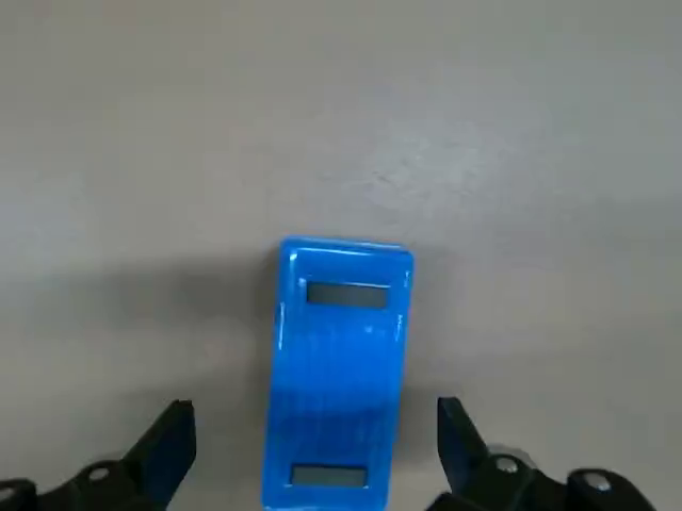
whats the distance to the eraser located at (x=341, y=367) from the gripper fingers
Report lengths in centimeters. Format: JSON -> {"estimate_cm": 1.5}
